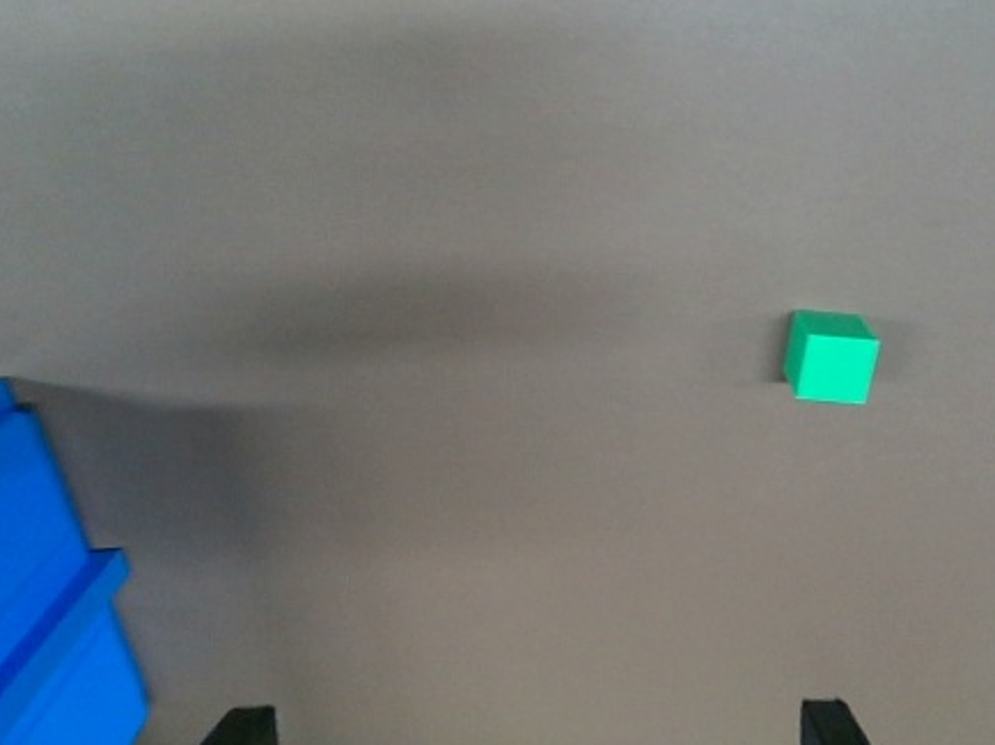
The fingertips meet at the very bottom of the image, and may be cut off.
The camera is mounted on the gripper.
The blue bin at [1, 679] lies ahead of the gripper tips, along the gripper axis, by 25.3 cm.
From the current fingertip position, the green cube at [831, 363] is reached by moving 12.6 cm to the right, 4.4 cm up and 27.4 cm forward.
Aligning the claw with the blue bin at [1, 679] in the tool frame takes 27.6 cm to the left and 10.8 cm down.
